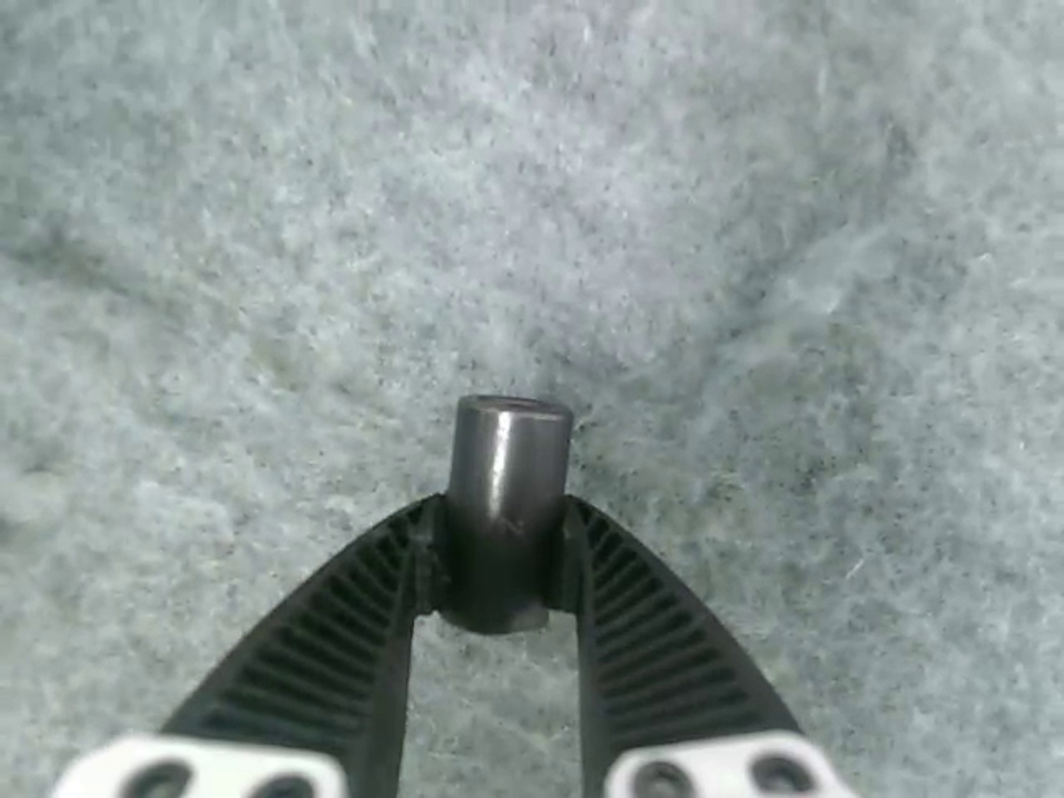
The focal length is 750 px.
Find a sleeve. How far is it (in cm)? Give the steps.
Position in the image: (509, 474)
Edges: (492, 632), (515, 398)
Size in pixels = sqrt((515 - 492)^2 + (632 - 398)^2) = 235 px
Actual size ≈ 3.8 cm
Distance = focal length * actual size / size in pixels = 750 * 3.8 / 235 = 12.1 cm
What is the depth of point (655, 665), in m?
0.092
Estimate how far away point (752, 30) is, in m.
0.146
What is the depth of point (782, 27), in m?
0.147
